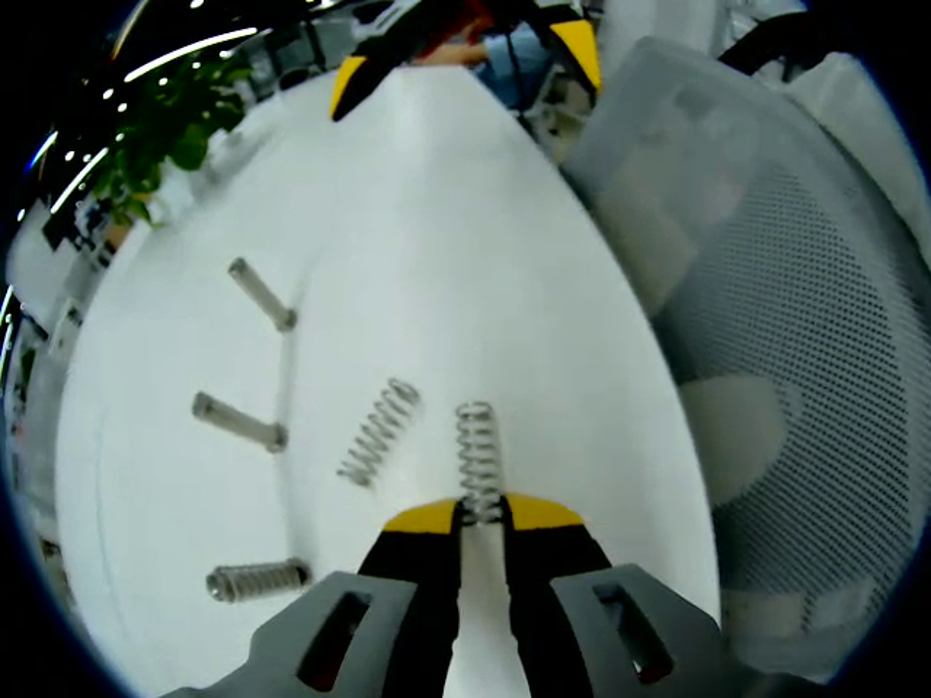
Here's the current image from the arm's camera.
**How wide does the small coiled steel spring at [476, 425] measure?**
Looks like 1.7 centimeters.

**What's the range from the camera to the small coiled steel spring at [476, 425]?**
I'd say 13.5 centimeters.

